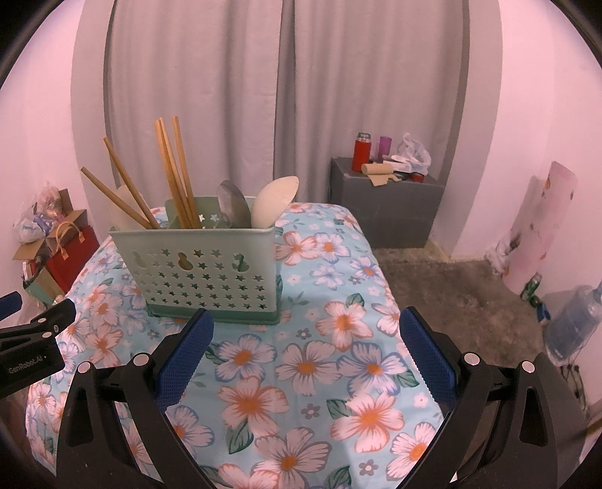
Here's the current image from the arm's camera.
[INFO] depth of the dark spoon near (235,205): 19.1 centimetres
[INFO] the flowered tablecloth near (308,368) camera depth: 23.4 centimetres
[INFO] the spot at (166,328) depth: 23.8 centimetres
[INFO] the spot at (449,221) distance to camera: 115.4 centimetres
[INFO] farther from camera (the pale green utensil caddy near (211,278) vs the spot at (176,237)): the pale green utensil caddy near (211,278)
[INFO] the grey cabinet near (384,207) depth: 115.2 centimetres
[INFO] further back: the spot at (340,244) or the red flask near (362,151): the red flask near (362,151)
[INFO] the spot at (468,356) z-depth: 6.2 centimetres
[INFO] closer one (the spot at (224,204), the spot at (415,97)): the spot at (224,204)
